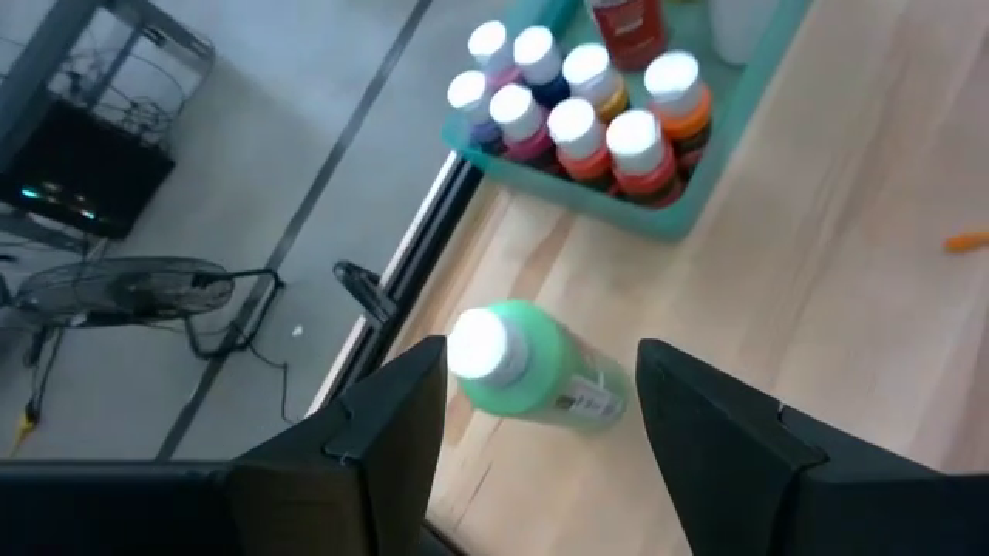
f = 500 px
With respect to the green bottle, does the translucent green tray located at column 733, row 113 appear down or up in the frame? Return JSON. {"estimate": "up"}
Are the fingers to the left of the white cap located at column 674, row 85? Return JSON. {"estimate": true}
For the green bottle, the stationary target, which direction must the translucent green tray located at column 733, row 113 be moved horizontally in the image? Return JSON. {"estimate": "left"}
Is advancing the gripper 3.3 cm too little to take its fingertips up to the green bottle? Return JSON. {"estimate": true}
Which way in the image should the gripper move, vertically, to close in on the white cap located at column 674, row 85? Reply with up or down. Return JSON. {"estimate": "up"}
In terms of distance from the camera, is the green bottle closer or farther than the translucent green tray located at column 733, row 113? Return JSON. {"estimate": "closer"}
